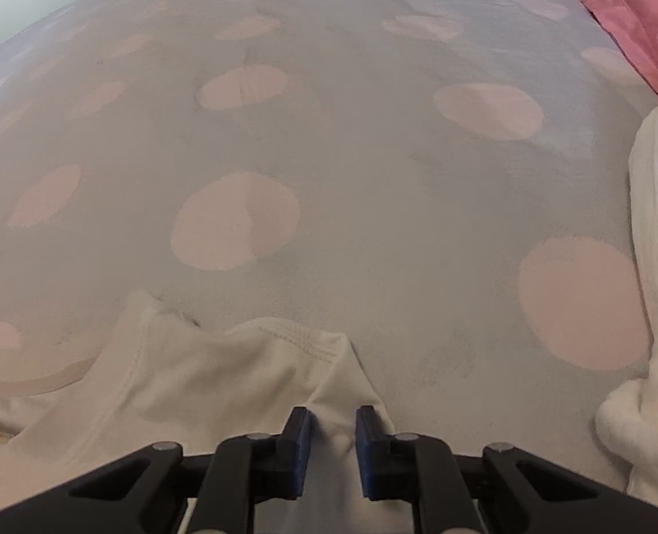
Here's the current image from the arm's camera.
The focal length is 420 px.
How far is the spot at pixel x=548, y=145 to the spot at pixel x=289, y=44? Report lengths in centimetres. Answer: 23.2 centimeters
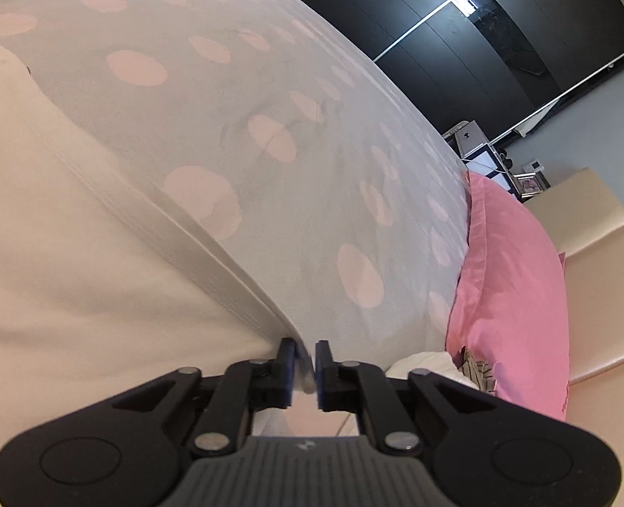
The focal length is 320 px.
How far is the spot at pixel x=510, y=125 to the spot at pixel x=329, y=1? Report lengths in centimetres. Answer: 143.1 centimeters
